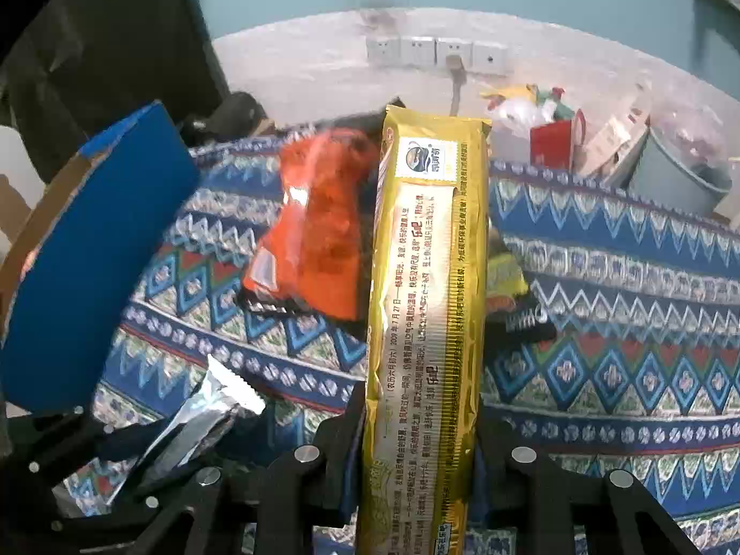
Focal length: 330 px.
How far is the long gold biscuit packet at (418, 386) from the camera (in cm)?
8.8
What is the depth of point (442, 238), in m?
0.090
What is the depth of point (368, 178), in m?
0.191
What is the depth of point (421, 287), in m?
0.088
